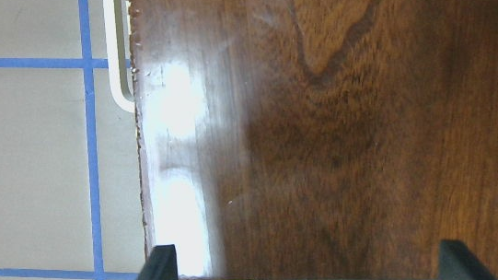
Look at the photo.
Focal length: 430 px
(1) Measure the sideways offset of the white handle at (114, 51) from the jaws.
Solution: left: 0.118 m
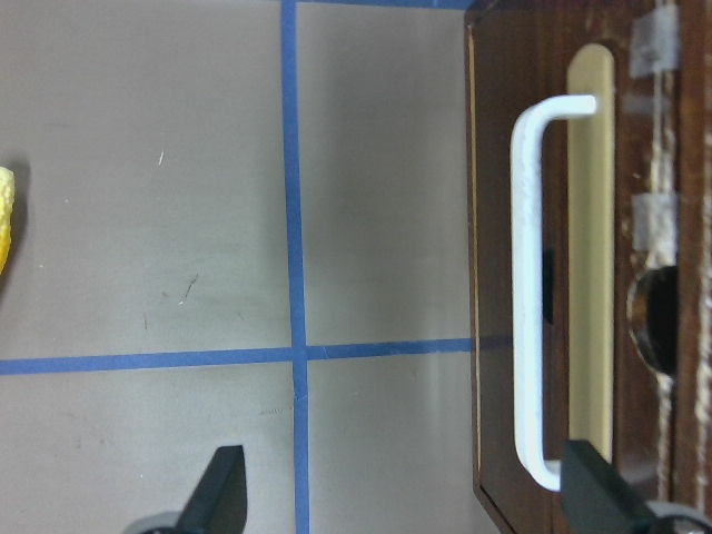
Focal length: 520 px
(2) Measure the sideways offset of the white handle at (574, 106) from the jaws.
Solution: right: 0.072 m
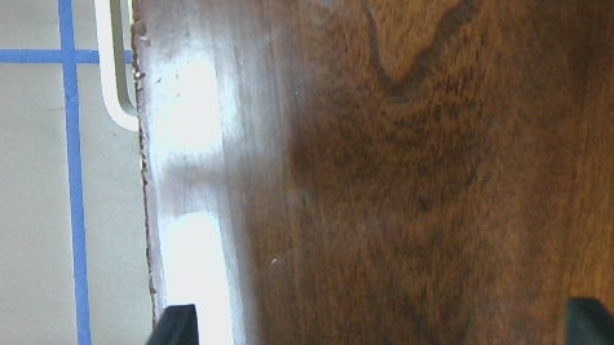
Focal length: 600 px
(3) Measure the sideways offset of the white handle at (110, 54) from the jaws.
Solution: left: 0.117 m
